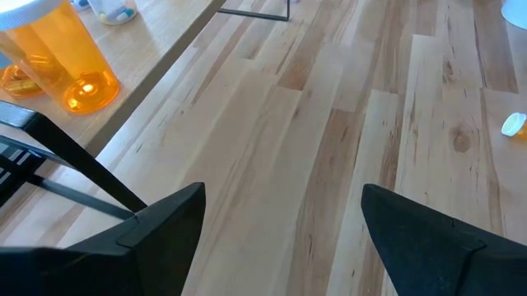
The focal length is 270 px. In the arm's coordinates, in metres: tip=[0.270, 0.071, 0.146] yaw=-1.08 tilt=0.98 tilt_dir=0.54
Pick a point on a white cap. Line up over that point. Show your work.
White cap: pixel (513, 124)
Spot straight below the gripper: (291, 276)
Gap right in the picture: about 0.261 m
Gap up in the picture: about 0.152 m
Picture right, in the arm's axes = (cos(yaw), sin(yaw)) = (cos(-1.08), sin(-1.08)) = (0.471, -0.882)
Picture up, in the arm's axes = (-sin(yaw), cos(yaw)) = (0.882, 0.471)
Move = gap right * picture right + gap up * picture up = 0.261 * (0.471, -0.882) + 0.152 * (0.882, 0.471) = (0.257, -0.159) m
Target = tip + move = (0.270, 0.071) + (0.257, -0.159) = (0.527, -0.088) m
Length of the move = sqrt(0.257^2 + (-0.159)^2) = 0.302 m
Lined up before moving (within 0.02 m)? 0.302 >= 0.02, so no
